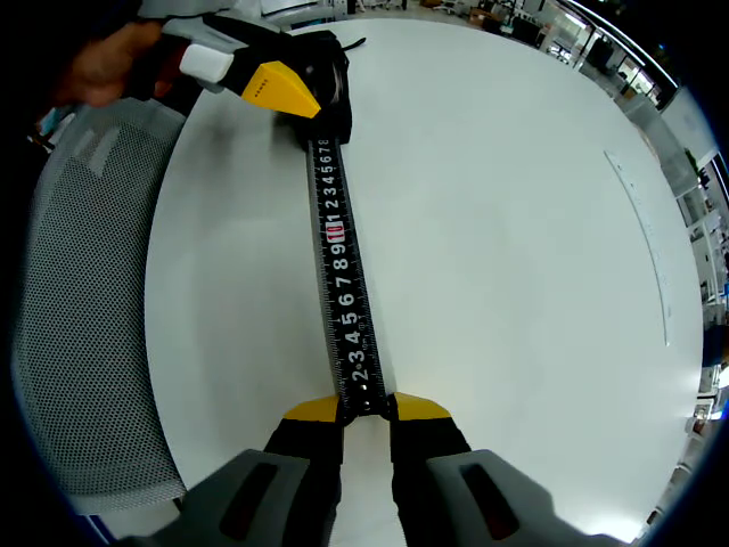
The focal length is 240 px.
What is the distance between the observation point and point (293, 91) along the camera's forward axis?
0.102 metres

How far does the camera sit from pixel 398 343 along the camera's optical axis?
0.133 m

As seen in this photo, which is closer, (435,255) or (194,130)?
(435,255)

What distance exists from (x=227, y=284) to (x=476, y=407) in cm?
17.8

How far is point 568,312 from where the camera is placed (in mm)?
134

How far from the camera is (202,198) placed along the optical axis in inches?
6.26

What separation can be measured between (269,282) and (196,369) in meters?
0.085

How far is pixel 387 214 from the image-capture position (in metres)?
0.151

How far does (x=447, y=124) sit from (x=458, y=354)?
0.188m

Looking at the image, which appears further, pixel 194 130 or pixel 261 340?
pixel 194 130

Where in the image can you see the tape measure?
(325, 74)

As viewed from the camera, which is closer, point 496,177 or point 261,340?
point 261,340

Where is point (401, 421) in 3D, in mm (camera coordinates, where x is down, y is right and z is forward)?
(53, 13, 81)

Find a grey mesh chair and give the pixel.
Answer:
(80, 309)

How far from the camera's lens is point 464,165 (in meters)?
0.161

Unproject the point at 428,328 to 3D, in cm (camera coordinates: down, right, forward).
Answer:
(2.7, 3.5, 13.4)

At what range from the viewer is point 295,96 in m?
0.105

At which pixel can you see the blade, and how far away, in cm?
(340, 262), 12.8 cm

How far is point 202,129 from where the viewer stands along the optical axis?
0.603ft

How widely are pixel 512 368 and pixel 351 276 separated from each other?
11.6 centimetres
